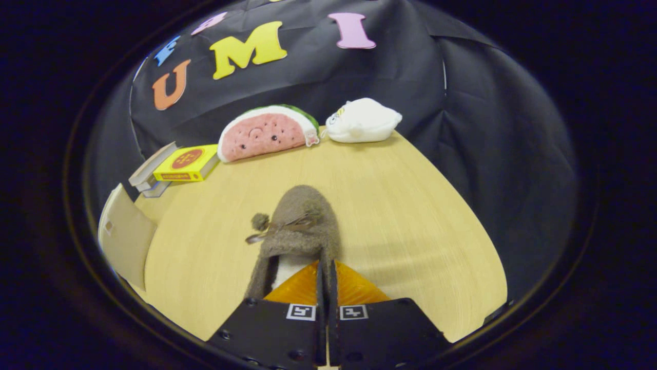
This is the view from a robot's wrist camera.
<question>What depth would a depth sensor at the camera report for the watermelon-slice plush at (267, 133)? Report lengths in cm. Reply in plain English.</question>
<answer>The photo places the watermelon-slice plush at (267, 133) at a depth of 38.9 centimetres.</answer>
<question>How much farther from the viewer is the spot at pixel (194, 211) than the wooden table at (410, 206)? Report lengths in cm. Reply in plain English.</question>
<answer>The offset in depth of the spot at pixel (194, 211) relative to the wooden table at (410, 206) is 3.7 centimetres.</answer>
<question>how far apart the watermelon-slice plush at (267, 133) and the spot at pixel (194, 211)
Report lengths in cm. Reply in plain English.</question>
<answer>Going straight from the watermelon-slice plush at (267, 133) to the spot at pixel (194, 211) covers 29.2 centimetres.</answer>
